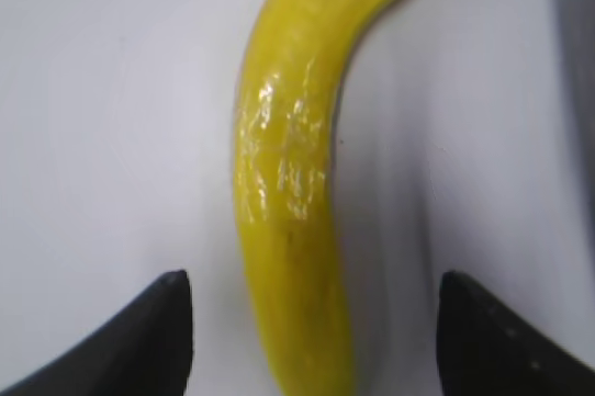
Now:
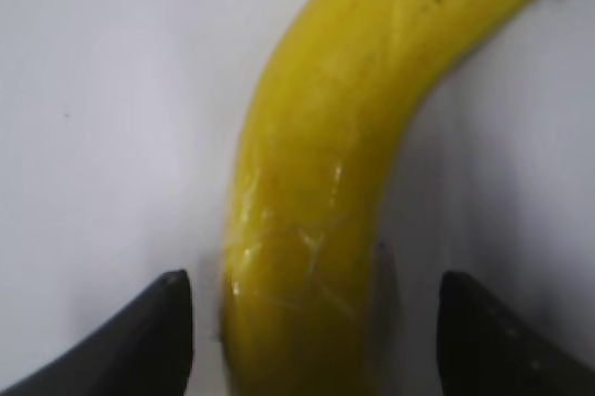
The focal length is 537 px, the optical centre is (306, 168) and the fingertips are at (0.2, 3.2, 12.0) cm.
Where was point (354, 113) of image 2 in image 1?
[319, 37]
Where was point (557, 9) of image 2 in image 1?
out of view
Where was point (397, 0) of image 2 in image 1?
out of view
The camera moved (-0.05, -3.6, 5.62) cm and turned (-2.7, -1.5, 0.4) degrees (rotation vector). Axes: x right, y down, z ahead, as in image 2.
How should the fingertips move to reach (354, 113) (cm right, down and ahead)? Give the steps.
Same point in image 1: (319, 37)
Lens distortion: small
Without the rotation = (319, 37) rotated by (2.7, 1.5, -0.4) degrees = (332, 10)
Shift in y = 10 - 113 = -103 px
Pixels from centre = 10 - 168 = -158 px
Depth = (focal length * move down - pixels from centre * move ahead) / shift = (537 * (-3.6) - (-158) * 5.62) / (-103) = (-1933.2 - (-887.96)) / (-103) = -1045.24 / (-103) = 10.1 cm
Right of the camera = (x - centre x) * depth / focal length = (354 - 306) * 10.1 / 537 = 0.9 cm
Down from the camera = (y - centre y) * depth / focal length = (113 - 168) * 10.1 / 537 = -1.0 cm
Offset = (right, down, depth) - fingertips = (0.9, -1.0, 10.1) - (0.2, 3.2, 12.0) = (0.7, -4.2, -1.9) cm
Would the fingertips close on that exact spot? no
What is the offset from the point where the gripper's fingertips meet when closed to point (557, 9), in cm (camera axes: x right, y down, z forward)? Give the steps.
Same point in image 1: out of view, so can't triangulate
Depth by eye ~ 13.1 cm
Right of the camera = (x - centre x) * depth / focal length = (557 - 306) * 13.1 / 537 = 6.1 cm
Down from the camera = (y - centre y) * depth / focal length = (9 - 168) * 13.1 / 537 = -3.9 cm
Offset = (right, down, depth) - fingertips = (6.1, -3.9, 13.1) - (0.2, 3.2, 12.0) = (5.9, -7.1, 1.1) cm
Would the fingertips close on that exact spot? no
